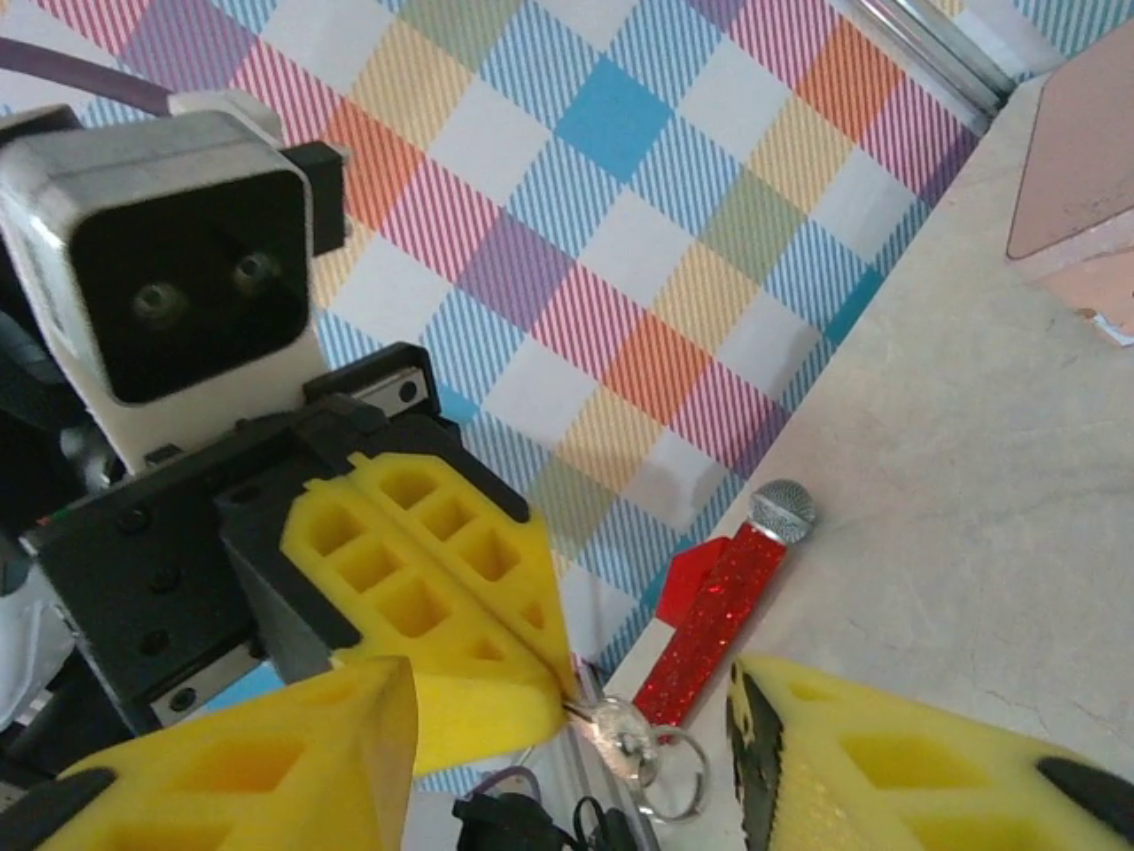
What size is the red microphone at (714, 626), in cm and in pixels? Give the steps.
Real span ≈ 21.6 cm
Edges: (658, 723), (798, 484)
Span in pixels = sqrt((798 - 658)^2 + (723 - 484)^2) = 277 px
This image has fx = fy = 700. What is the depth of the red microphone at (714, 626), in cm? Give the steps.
Depth = focal length * real span / span in pixels = 700 * 21.6 / 277 = 54.6 cm
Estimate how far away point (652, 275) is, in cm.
70.5
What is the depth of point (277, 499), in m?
0.14
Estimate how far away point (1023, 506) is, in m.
0.39
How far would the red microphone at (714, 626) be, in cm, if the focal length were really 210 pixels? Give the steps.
Depth = focal length * real span / span in pixels = 210 * 21.6 / 277 = 16.4 cm
